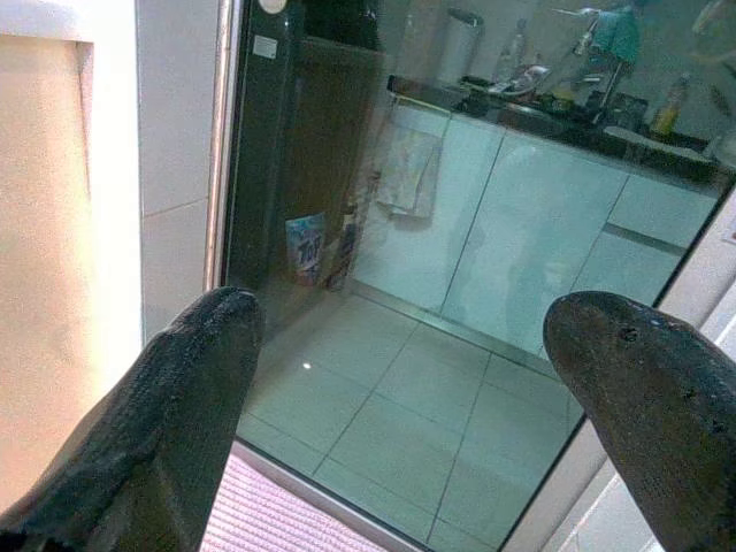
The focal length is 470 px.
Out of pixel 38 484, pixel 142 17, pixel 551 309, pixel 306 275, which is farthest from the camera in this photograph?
pixel 306 275

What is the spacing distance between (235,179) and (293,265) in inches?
13.00

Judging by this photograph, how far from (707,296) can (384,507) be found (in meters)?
0.688

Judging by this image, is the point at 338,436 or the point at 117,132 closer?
the point at 117,132

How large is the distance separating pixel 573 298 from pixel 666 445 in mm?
32

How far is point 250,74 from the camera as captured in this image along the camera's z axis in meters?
0.720

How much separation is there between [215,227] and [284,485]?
0.515 m

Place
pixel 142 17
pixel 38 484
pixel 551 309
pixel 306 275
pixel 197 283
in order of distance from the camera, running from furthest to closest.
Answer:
pixel 306 275 > pixel 197 283 > pixel 142 17 > pixel 551 309 > pixel 38 484

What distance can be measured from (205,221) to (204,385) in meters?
0.762

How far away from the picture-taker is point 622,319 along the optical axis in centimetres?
8.1

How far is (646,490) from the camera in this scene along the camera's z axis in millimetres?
74

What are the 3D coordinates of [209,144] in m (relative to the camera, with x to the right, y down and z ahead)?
(-0.244, -0.194, 0.715)

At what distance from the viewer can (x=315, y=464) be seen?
3.113 feet

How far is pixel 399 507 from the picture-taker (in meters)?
0.908

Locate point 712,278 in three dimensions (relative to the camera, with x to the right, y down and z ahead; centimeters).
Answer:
(34.7, 0.8, 46.9)

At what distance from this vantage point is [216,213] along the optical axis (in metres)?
0.792

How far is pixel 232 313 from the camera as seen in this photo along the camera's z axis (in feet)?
0.278

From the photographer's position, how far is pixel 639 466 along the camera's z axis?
7.5 cm

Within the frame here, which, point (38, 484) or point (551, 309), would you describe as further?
point (551, 309)

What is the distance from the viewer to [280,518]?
0.855 m

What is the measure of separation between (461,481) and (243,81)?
2.842 ft

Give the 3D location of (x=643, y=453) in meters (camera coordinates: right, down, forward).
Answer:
(0.044, 0.029, 0.074)
